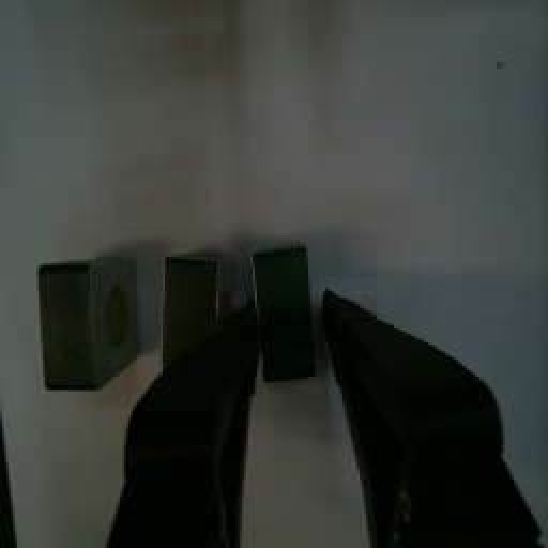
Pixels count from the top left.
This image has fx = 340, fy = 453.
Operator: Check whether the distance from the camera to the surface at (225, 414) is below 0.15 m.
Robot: Yep.
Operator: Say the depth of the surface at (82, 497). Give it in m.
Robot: The surface at (82, 497) sits about 0.167 m away.
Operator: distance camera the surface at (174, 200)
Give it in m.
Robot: Looks like 0.161 m.
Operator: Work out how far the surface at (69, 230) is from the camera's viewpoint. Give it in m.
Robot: About 0.163 m.
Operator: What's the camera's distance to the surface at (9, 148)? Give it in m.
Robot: Its depth is about 0.162 m.
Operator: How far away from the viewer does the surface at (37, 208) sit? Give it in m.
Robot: 0.163 m or so.
